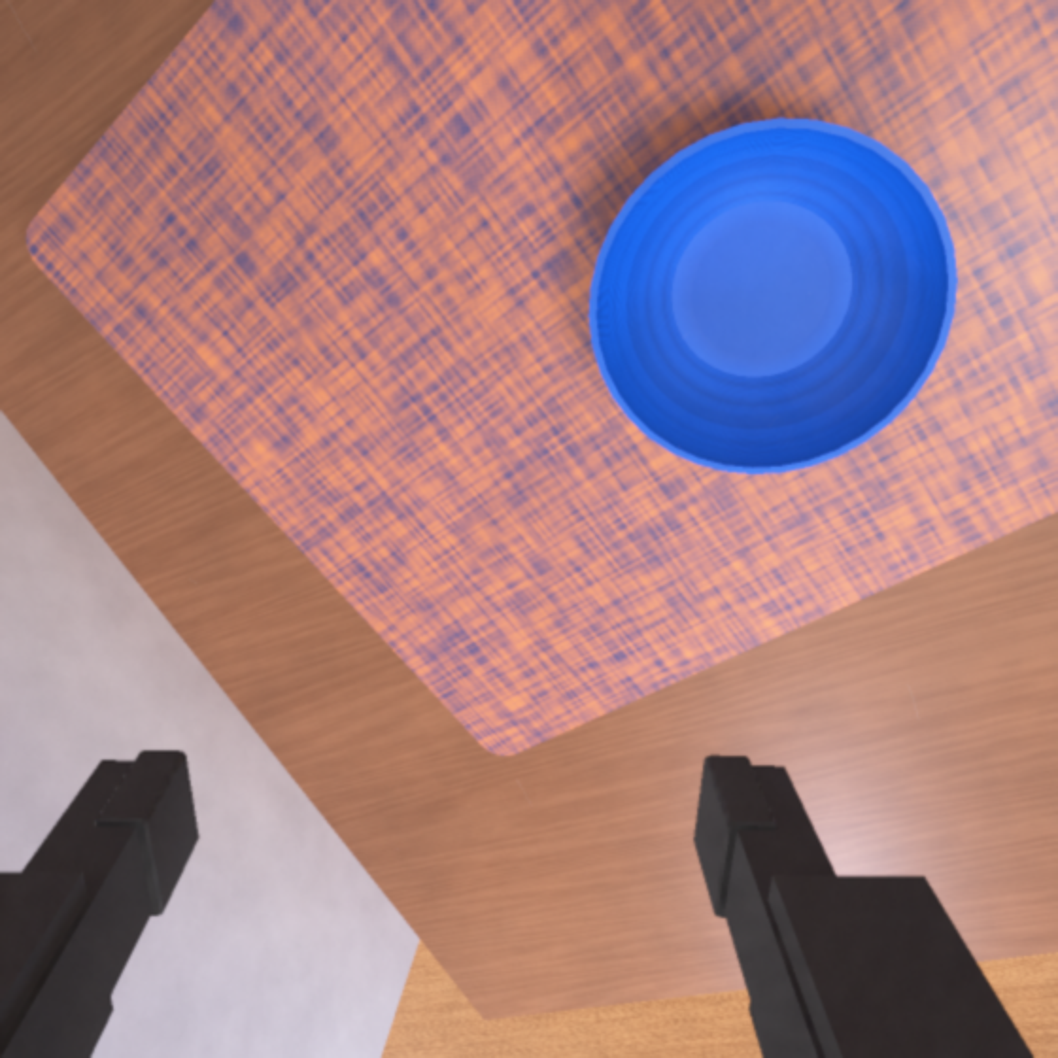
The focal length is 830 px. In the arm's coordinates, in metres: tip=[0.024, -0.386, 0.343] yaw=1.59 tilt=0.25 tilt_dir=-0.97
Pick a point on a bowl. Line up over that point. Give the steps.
Bowl: at (773, 295)
Going straight down, the gripper lands at: (601, 367)
Offset right in the picture: about 0.072 m
Offset up in the picture: about 0.040 m
Picture right, in the arm's axes = (cos(yaw), sin(yaw)) = (cos(1.59), sin(1.59)) = (-0.019, 1.000)
Picture up, in the arm's axes = (-sin(yaw), cos(yaw)) = (-1.000, -0.019)
Move = offset right * picture right + offset up * picture up = 0.072 * (-0.019, 1.000) + 0.040 * (-1.000, -0.019) = (-0.041, 0.071) m
New position = tip + move = (0.024, -0.386) + (-0.041, 0.071) = (-0.017, -0.315) m
Distance to move = sqrt((-0.041)^2 + 0.071^2) = 0.082 m
Lined up to begin with (within 0.02 m)? 0.082 >= 0.02, so no
